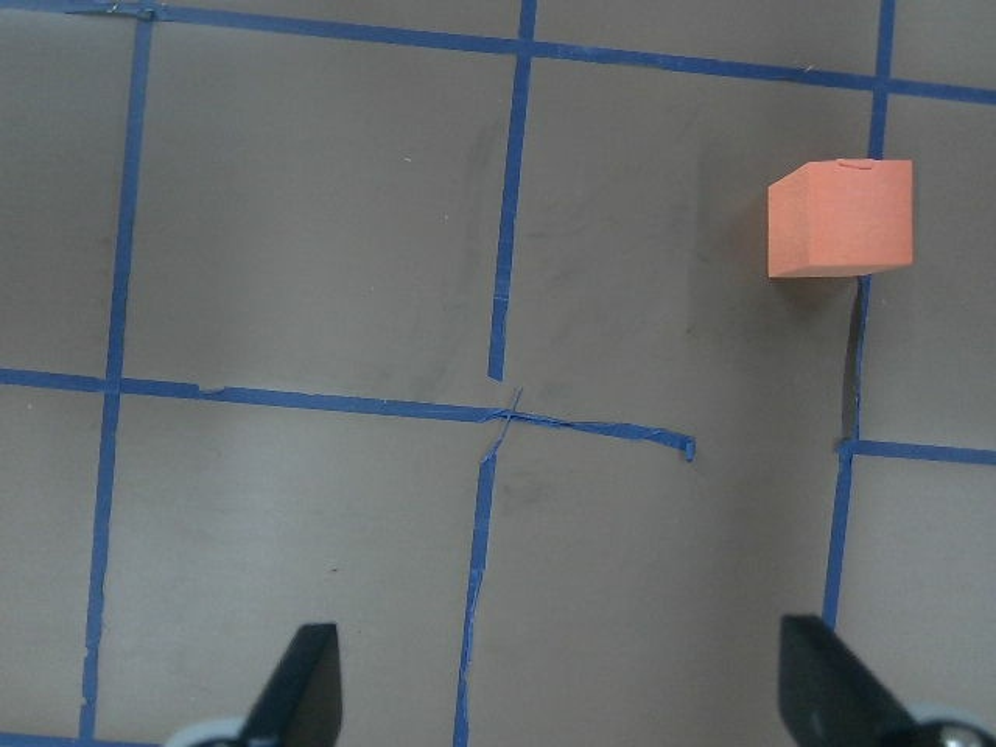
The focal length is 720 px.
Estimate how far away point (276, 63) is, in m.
0.46
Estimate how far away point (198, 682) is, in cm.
47.1
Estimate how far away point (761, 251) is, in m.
0.47
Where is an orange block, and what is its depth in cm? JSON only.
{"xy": [838, 213], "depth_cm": 41.2}
